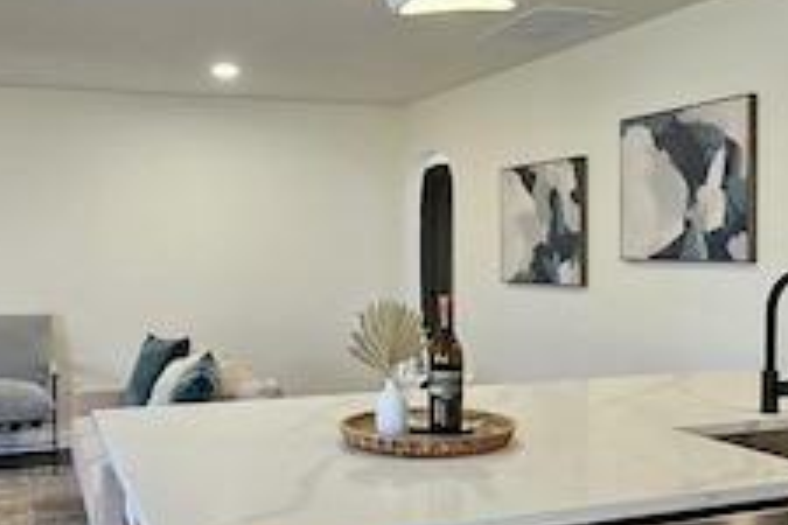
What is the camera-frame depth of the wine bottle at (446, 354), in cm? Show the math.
Opposite edges: (445, 292), (443, 433)
Actual size parallel to the image plane ≈ 30.8 cm
Size in the image = √((445 − 443)² + (433 − 292)²) = 141 px
Focal length ≈ 940 px
Depth = focal length × actual size ÷ size in the image = 940 × 30.8 ÷ 141 = 205.3 cm
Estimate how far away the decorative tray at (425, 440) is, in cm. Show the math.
Opposite edges: (341, 437), (516, 432)
Actual size parallel to the image plane ≈ 37.4 cm
Size in the image = √((516 − 341)² + (437 − 432)²) = 175 px
Depth = focal length × actual size ÷ size in the image = 940 × 37.4 ÷ 175 = 200.9 cm
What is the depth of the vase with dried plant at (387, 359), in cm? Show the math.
Opposite edges: (403, 301), (379, 435)
Actual size parallel to the image plane ≈ 30.1 cm
Size in the image = √((403 − 379)² + (435 − 301)²) = 136 px
Depth = focal length × actual size ÷ size in the image = 940 × 30.1 ÷ 136 = 208.0 cm
